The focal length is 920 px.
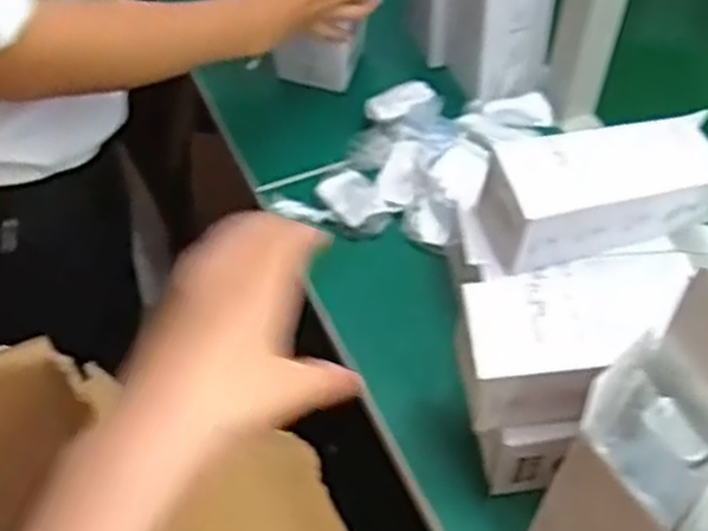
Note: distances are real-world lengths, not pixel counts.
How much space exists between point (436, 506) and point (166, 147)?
0.921 meters

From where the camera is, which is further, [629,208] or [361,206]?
[361,206]

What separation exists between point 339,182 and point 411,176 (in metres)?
0.065

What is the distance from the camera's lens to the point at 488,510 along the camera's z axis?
0.643 meters

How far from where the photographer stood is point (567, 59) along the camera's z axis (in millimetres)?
839

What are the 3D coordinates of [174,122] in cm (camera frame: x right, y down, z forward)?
(-27.4, -21.9, 141.7)

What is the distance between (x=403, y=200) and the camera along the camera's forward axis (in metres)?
0.801

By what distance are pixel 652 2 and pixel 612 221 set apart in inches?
26.11

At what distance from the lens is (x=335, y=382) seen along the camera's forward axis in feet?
1.311

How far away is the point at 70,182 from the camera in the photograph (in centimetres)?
100.7

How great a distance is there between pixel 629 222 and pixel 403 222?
8.10 inches

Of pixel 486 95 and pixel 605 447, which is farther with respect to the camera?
pixel 486 95

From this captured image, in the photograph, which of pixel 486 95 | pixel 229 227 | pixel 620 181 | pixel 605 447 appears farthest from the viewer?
pixel 486 95

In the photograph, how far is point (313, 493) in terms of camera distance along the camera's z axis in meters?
0.639

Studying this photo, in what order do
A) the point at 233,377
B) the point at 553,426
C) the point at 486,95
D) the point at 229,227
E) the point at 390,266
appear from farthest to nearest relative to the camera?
1. the point at 486,95
2. the point at 390,266
3. the point at 553,426
4. the point at 229,227
5. the point at 233,377

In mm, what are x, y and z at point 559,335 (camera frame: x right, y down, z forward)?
(128, 43, 563)

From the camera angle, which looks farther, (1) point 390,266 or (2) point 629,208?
(1) point 390,266

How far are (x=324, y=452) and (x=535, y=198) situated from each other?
24.3cm

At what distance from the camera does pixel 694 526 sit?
458 millimetres

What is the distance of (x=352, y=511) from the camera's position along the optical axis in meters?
0.666

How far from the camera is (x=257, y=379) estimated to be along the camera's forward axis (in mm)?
357

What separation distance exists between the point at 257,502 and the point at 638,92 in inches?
36.70

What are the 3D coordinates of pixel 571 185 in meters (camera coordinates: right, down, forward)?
(0.155, -0.057, 0.646)
